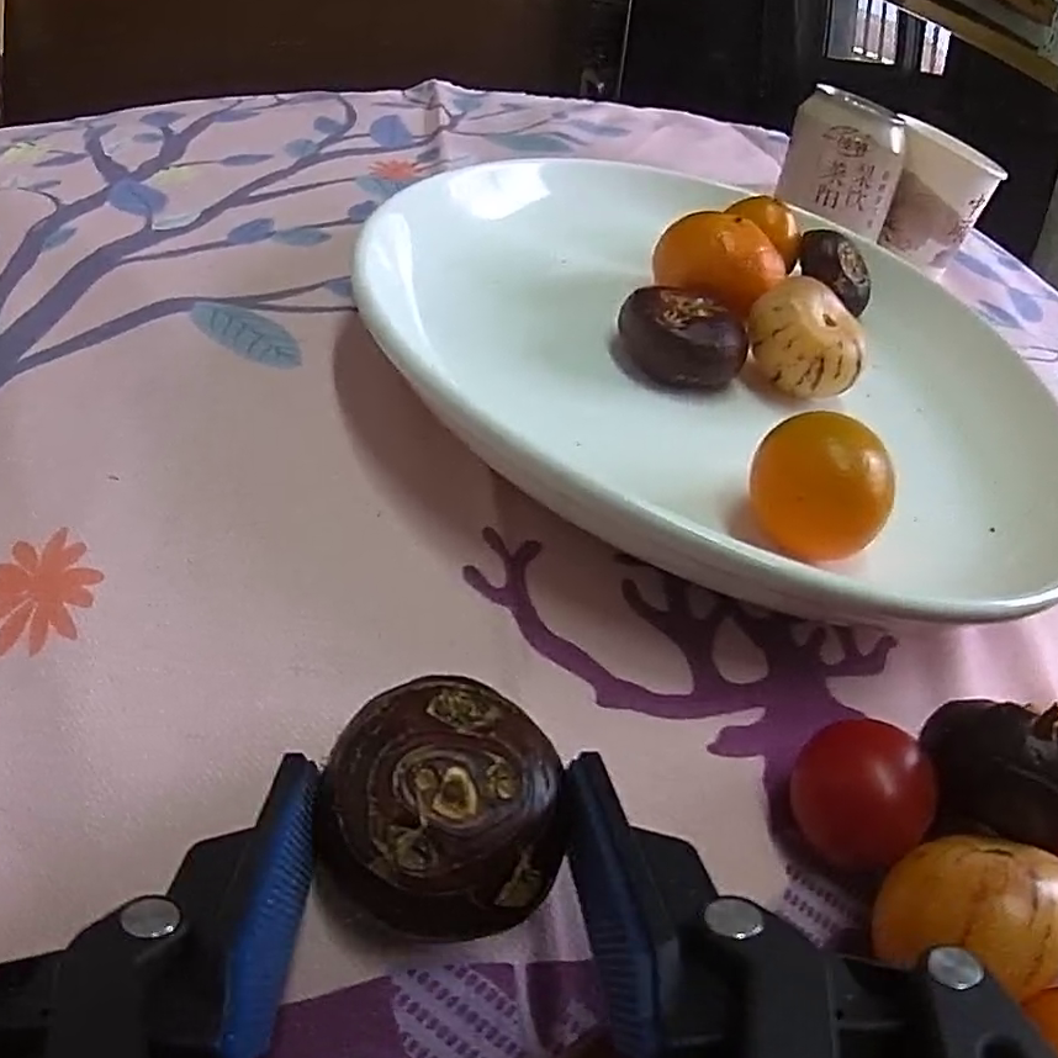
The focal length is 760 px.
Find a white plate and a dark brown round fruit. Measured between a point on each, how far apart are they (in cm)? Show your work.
White plate: pixel (495, 280), depth ≈ 25.1 cm
Dark brown round fruit: pixel (439, 787), depth ≈ 10.8 cm
Difference in the image plane ≈ 13.8 cm
Depth difference = 25.1 - 10.8 = 14.3 cm
Straight-line distance = √(difference in the image plane² + depth difference²) = √(13.8² + 14.3²) = 19.9 cm
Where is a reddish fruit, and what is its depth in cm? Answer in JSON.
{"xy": [865, 781], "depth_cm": 11.9}
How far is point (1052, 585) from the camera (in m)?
0.14
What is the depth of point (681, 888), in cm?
8.3
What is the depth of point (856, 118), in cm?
29.2
